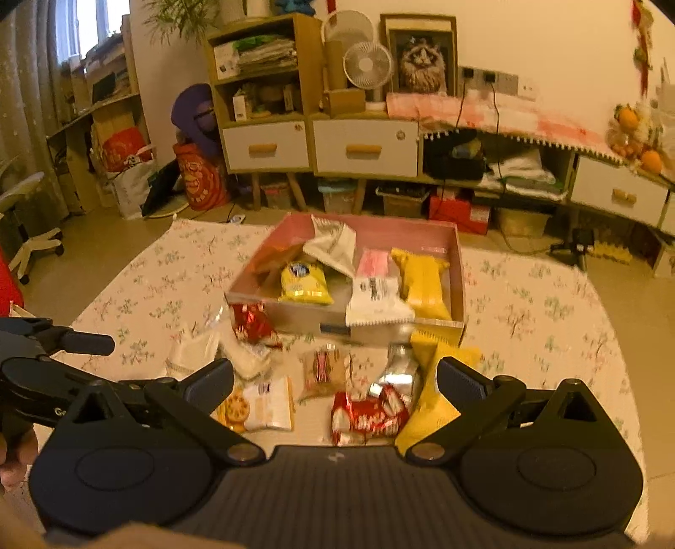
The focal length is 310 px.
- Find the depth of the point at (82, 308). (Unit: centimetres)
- About 94.9 cm from the camera.
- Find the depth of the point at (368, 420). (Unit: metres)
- The camera is 0.224 m from the point at (368, 420).
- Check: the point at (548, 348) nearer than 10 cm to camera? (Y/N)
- N
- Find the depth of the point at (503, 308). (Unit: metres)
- Depth: 0.344 m.
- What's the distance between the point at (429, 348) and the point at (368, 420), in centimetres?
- Best guess: 8.5 cm.
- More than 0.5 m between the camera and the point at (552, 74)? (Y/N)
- Y
